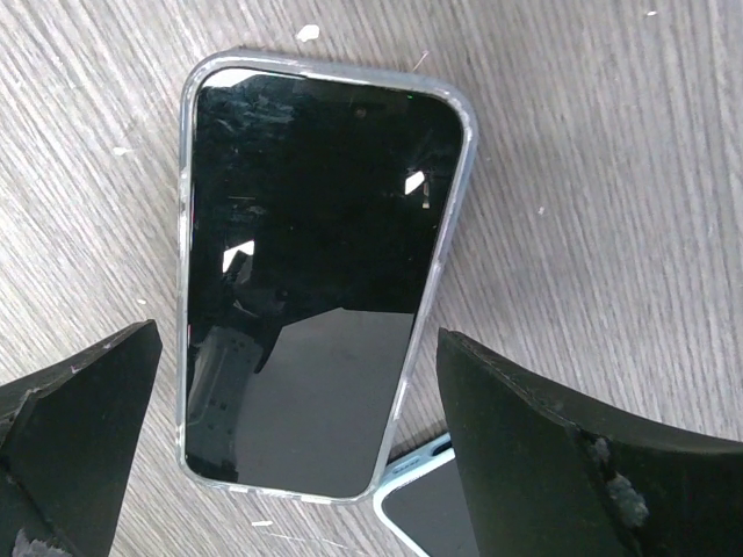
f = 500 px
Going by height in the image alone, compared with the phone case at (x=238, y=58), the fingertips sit lower.
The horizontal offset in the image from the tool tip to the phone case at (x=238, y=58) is 1.3 centimetres left.
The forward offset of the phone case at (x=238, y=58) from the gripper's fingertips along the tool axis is 3.9 centimetres.
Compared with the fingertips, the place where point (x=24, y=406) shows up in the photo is lower.
